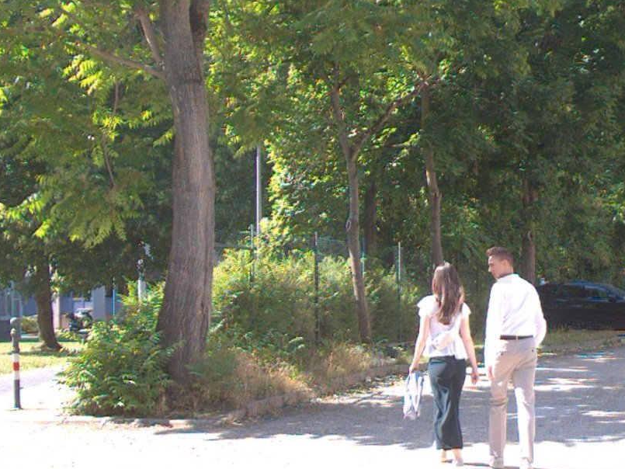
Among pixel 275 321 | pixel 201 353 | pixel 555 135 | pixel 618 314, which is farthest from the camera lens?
pixel 618 314

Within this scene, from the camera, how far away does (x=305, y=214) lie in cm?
2428

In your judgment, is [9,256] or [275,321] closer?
[275,321]

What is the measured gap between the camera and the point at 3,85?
53.5 ft

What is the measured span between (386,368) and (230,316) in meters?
3.47

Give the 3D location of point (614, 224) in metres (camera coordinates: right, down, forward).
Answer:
(10.74, -0.35, 43.90)

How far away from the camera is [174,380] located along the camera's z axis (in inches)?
555

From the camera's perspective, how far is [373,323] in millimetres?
22836

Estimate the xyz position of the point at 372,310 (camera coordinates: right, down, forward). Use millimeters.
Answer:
(1093, 1322, 22900)

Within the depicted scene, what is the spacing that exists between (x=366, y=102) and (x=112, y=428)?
10138 millimetres

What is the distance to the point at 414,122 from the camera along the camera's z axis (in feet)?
90.6

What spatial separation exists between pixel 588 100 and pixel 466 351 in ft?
49.7

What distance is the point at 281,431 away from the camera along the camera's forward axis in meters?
13.1

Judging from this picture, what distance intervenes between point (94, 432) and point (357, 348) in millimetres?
9141

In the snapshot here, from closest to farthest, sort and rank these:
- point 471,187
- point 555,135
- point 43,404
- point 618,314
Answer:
point 43,404 < point 555,135 < point 471,187 < point 618,314

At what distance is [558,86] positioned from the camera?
76.9 feet

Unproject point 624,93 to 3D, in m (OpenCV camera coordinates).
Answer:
(6.75, -2.93, 26.78)

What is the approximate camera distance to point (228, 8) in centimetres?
1784

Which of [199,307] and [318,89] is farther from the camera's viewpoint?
[318,89]

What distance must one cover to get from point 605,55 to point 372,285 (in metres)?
6.70

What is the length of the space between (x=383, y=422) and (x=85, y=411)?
333 cm

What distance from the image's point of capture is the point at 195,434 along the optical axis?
12903mm

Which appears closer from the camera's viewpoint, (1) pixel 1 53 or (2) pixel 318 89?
(1) pixel 1 53
